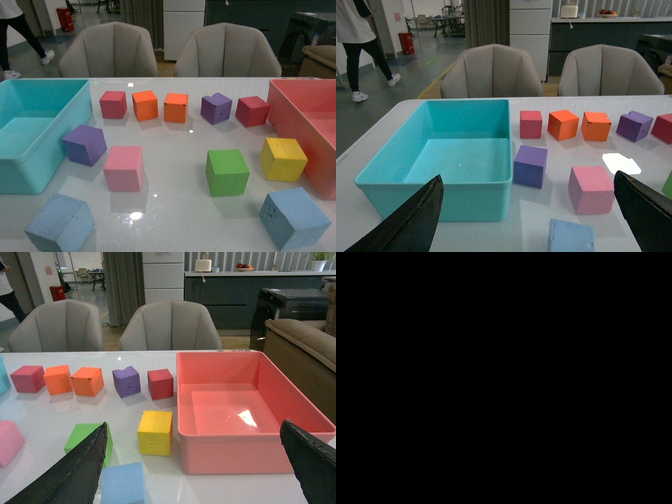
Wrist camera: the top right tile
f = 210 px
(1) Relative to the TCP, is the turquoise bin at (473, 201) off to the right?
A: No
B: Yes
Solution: A
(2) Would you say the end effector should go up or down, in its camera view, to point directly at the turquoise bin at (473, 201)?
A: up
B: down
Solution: B
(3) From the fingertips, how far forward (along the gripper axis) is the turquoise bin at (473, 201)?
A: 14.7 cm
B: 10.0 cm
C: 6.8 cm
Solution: A
